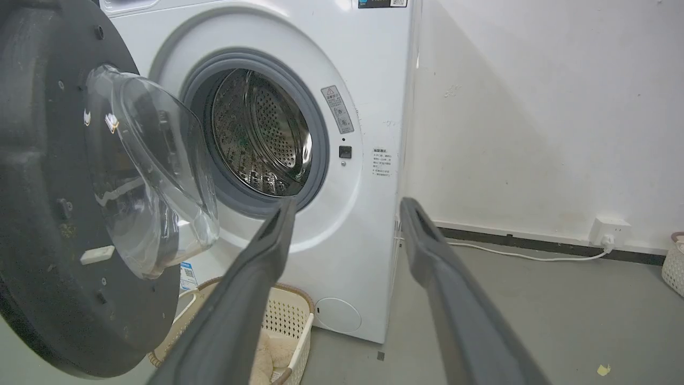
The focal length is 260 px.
[INFO] the white wall socket near column 606, row 229 to the spot at column 473, row 208 dist: 412 mm
[INFO] nearer of the spot at column 342, row 364 and the white wall socket near column 606, row 229: the spot at column 342, row 364
[INFO] depth of the spot at column 363, row 224: 489 mm
[INFO] the spot at column 473, row 208 depth estimate: 958 mm
[INFO] closest between the spot at column 578, row 21 and the spot at column 335, row 232: the spot at column 335, row 232
[INFO] the spot at column 507, row 187 depth from viewpoint: 897 mm
[INFO] depth reading for the spot at column 549, row 180: 852 mm
